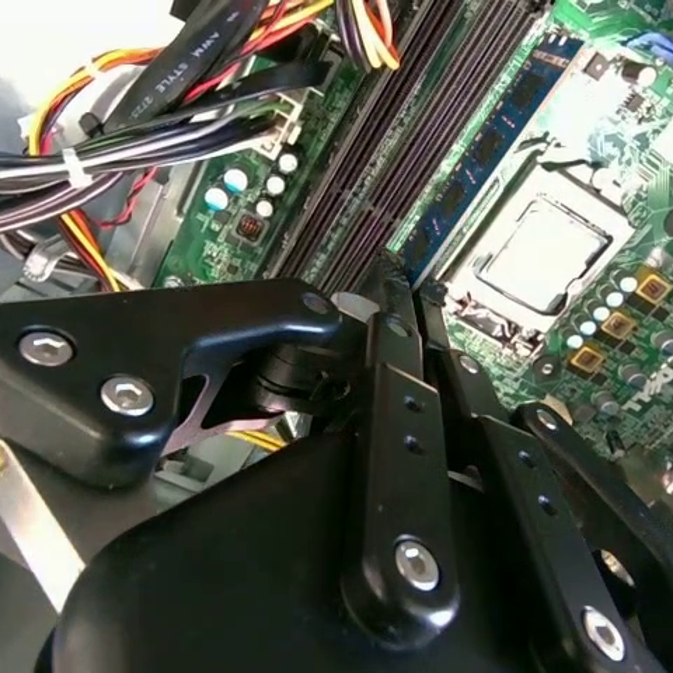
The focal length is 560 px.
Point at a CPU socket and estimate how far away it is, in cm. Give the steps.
Position in the image: (547, 239)
Edge pixels: (489, 312), (588, 189)
Size in the image = √((588 − 489)² + (312 − 189)²) = 158 px
Real size ≈ 5.5 cm
Distance = focal length × real size ÷ size in the image = 560 × 5.5 ÷ 158 = 19.5 cm
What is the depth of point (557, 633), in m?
0.063
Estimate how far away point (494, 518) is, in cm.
8.4
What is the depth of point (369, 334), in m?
0.118
